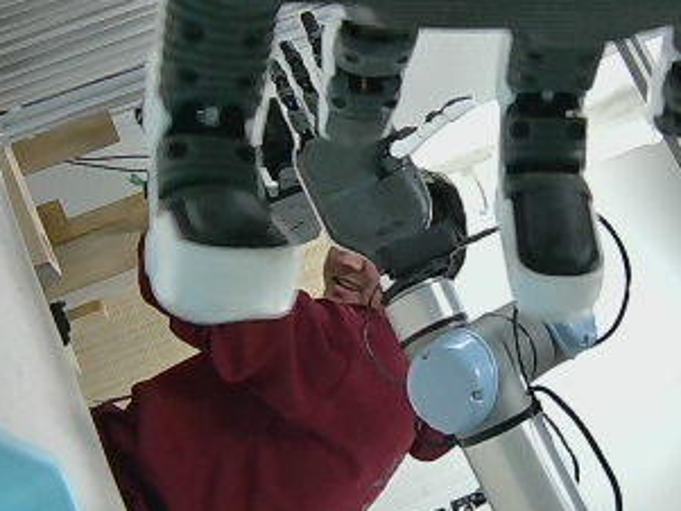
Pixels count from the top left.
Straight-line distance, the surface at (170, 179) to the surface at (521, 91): 2.9 in.
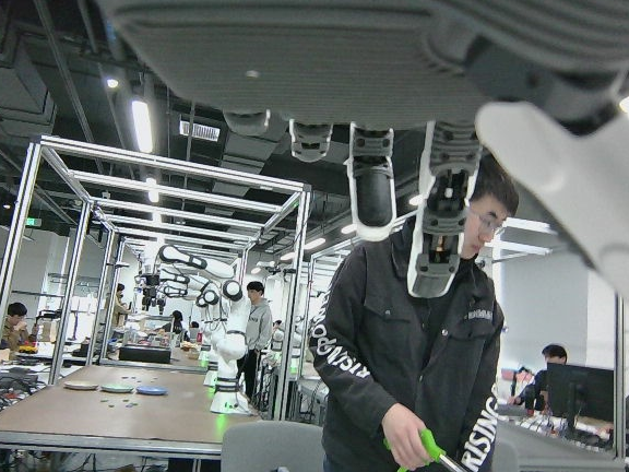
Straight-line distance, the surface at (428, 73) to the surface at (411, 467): 42.4 in.
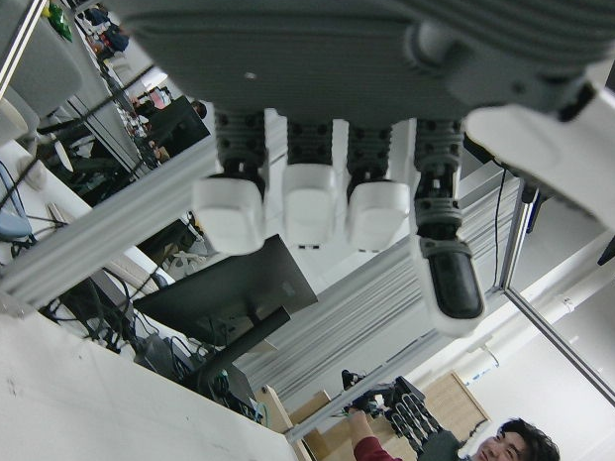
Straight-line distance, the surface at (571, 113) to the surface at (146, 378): 33.2 in.
